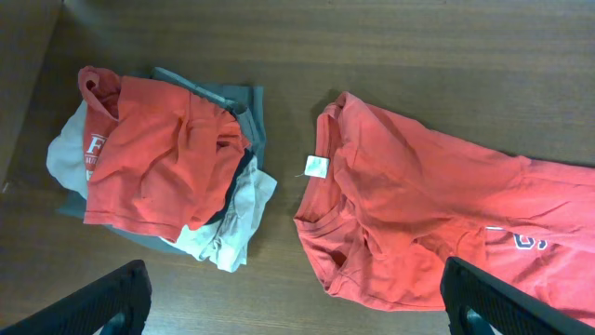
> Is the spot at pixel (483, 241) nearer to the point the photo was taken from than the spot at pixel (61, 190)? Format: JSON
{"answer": true}
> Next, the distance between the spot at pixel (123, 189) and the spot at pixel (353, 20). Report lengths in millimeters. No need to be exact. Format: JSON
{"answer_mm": 481}
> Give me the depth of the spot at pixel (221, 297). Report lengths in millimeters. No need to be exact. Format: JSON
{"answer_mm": 462}
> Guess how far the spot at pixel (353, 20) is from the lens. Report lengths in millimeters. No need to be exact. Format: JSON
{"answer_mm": 563}
